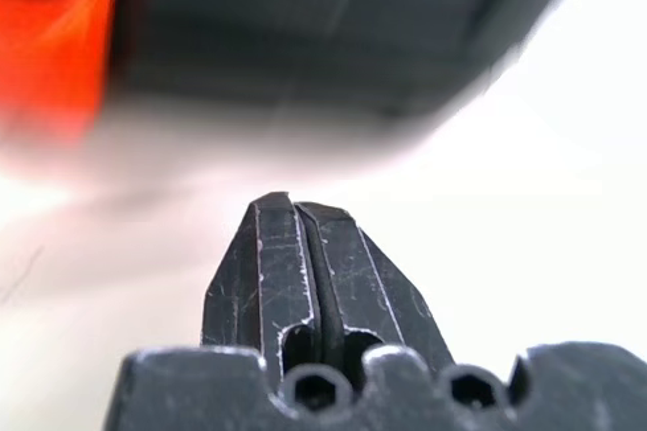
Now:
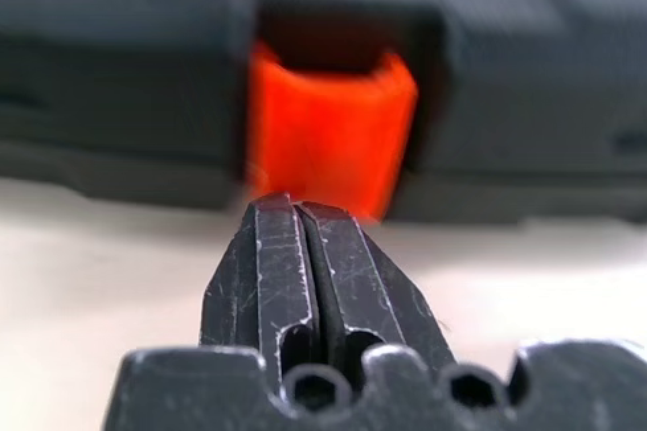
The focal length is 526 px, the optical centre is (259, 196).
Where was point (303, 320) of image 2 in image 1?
on the gripper
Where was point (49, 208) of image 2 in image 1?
out of view
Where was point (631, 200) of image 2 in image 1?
[369, 90]
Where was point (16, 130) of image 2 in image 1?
out of view
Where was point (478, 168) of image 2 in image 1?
[201, 25]
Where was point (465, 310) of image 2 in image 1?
[198, 192]
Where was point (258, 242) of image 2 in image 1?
on the gripper
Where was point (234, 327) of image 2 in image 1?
on the gripper
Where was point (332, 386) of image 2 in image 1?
on the gripper
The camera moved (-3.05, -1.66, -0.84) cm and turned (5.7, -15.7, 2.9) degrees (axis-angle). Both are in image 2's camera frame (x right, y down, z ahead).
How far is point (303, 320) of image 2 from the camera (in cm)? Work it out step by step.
Match in image 1: it moves with the camera, so can't triangulate
Depth ≈ 6.3 cm
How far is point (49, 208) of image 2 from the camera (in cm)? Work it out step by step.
Match in image 1: out of view, so can't triangulate
Depth ≈ 13.5 cm
